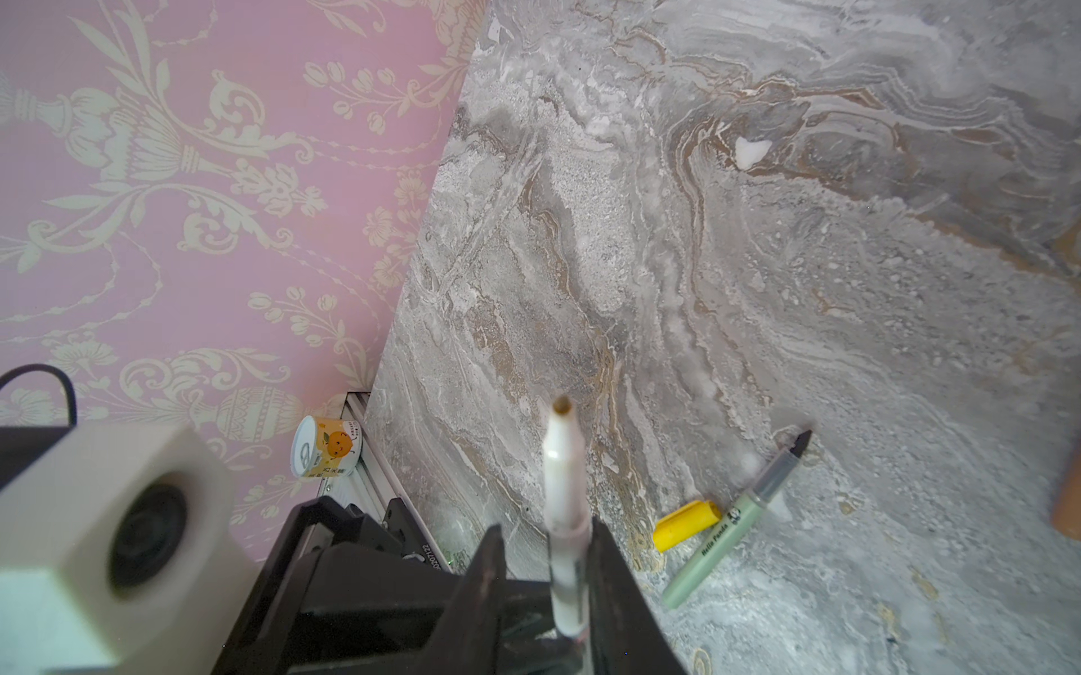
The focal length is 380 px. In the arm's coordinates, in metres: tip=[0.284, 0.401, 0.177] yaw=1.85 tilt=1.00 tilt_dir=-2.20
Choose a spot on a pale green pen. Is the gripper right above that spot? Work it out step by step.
Pale green pen: pixel (752, 502)
Going straight down, the gripper lands at: (741, 485)
Offset right in the image ≈ 0.008 m
Offset up in the image ≈ -0.006 m
Image right, in the arm's axes = (cos(yaw), sin(yaw)) = (cos(1.85), sin(1.85)) = (-0.276, 0.961)
Image up, in the arm's axes = (-sin(yaw), cos(yaw)) = (-0.961, -0.276)
Move = offset right · image right + offset up · image up = 0.008 · (-0.276, 0.961) + (-0.006) · (-0.961, -0.276) = (0.004, 0.009) m
New position = tip + move = (0.284, 0.401) + (0.004, 0.009) = (0.288, 0.410) m
Distance to move = √(0.004² + 0.009²) = 0.010 m
Lined up (within 0.02 m)? 0.010 < 0.02, so yes
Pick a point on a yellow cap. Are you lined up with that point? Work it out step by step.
Yellow cap: pixel (700, 514)
Going straight down, the gripper lands at: (741, 485)
Offset right in the image ≈ -0.021 m
Offset up in the image ≈ -0.015 m
Image right, in the arm's axes = (cos(yaw), sin(yaw)) = (cos(1.85), sin(1.85)) = (-0.276, 0.961)
Image up, in the arm's axes = (-sin(yaw), cos(yaw)) = (-0.961, -0.276)
Move = offset right · image right + offset up · image up = -0.021 · (-0.276, 0.961) + (-0.015) · (-0.961, -0.276) = (0.020, -0.016) m
New position = tip + move = (0.284, 0.401) + (0.020, -0.016) = (0.304, 0.385) m
Distance to move = √(0.020² + (-0.016)²) = 0.026 m
Lined up (within 0.02 m)? 0.026 ≥ 0.02, so no
